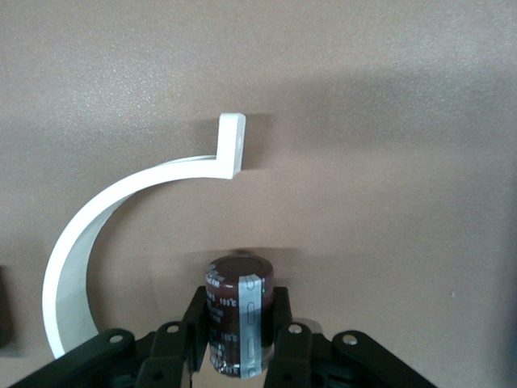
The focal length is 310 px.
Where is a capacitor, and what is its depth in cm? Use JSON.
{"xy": [237, 314], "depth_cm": 12.9}
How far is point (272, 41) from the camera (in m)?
0.131
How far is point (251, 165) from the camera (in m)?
0.146
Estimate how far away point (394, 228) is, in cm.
15.2
